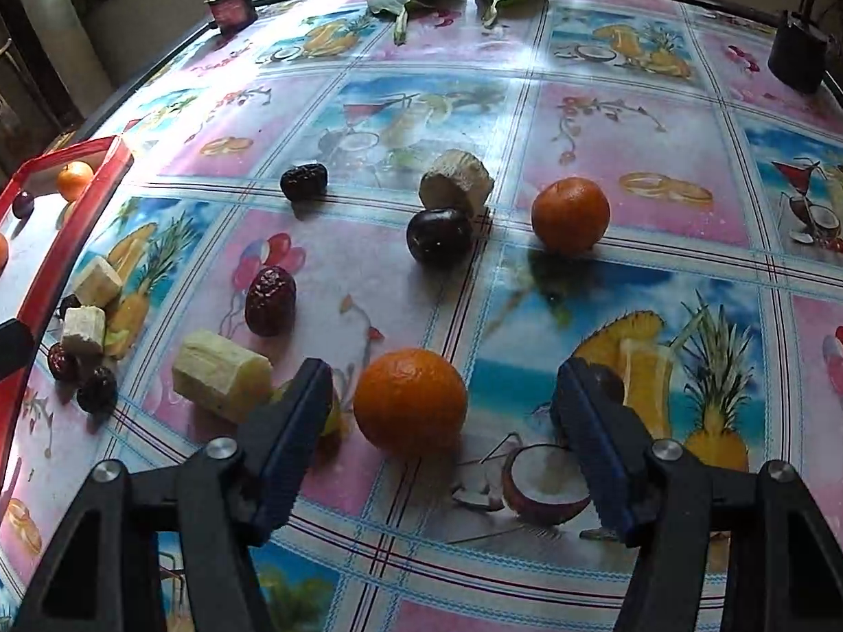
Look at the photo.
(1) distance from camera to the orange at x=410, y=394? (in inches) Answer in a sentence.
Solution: The orange at x=410, y=394 sits 4.8in from the camera.
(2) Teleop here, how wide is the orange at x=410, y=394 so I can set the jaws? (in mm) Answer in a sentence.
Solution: The width across the orange at x=410, y=394 works out to 36mm.
